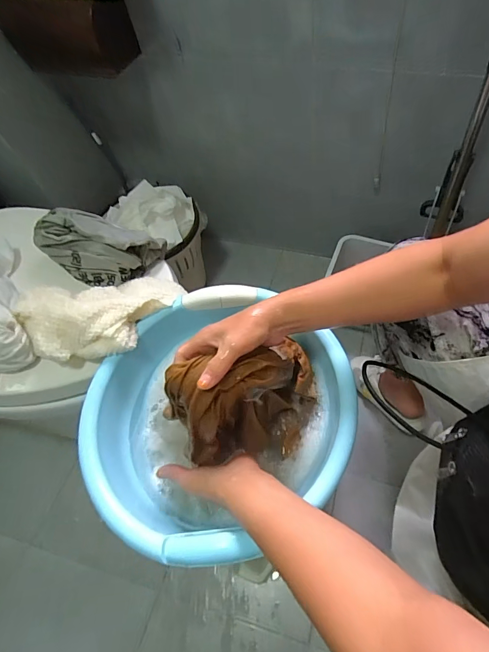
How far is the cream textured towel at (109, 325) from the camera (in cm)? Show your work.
Edge pixels: (15, 312), (182, 295)
Actual size ≈ 24.0 cm
Apparent size = √((182 - 15)² + (312 - 295)²) = 168 px
Focal length ≈ 370 px
Depth = focal length × actual size / apparent size = 370 × 24.0 / 168 = 52.9 cm
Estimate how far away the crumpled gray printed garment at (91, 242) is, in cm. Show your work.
Edge pixels: (34, 225), (151, 268)
Actual size ≈ 19.9 cm
Apparent size = √((151 - 34)² + (268 - 225)²) = 125 px
Depth = focal length × actual size / apparent size = 370 × 19.9 / 125 = 58.9 cm
